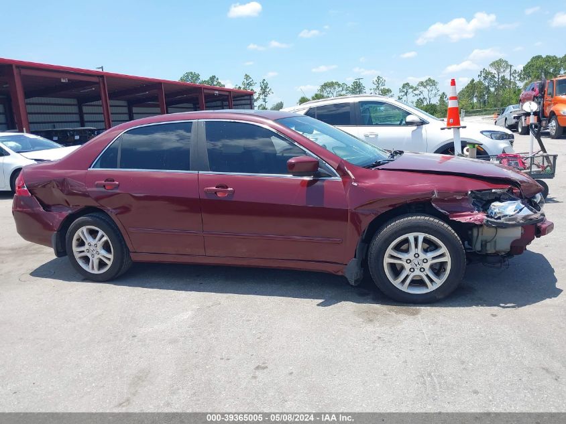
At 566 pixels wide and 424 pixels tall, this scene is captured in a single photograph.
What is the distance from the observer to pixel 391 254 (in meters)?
3.87

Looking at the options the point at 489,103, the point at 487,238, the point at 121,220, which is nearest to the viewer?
the point at 487,238

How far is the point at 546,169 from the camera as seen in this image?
6.49 m

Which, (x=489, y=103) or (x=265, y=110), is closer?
(x=265, y=110)

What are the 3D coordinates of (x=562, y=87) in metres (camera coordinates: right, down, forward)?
(9.65, -4.31, 16.65)

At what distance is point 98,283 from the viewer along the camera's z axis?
484 cm

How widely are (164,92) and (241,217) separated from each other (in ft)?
96.6

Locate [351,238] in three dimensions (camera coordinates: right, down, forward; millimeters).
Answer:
(559, 220, 3961)

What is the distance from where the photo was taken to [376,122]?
8.75 meters

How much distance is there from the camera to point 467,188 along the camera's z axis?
3.79 meters

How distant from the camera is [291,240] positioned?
4.10 metres

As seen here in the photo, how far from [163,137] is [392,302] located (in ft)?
8.51

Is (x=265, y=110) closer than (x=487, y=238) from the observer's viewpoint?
No

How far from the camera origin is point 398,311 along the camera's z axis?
3781 mm

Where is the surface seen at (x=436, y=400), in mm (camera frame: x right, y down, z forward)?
(836, 1027, 2617)

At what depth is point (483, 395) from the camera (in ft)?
8.65

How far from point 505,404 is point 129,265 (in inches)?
141

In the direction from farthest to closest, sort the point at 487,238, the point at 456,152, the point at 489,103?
the point at 489,103
the point at 456,152
the point at 487,238

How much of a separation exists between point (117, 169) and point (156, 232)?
0.75 meters

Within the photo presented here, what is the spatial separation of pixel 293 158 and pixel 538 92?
6487 millimetres

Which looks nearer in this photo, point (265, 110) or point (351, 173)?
point (351, 173)

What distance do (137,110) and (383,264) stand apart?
35.8 metres

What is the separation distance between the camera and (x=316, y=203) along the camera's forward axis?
3974 mm
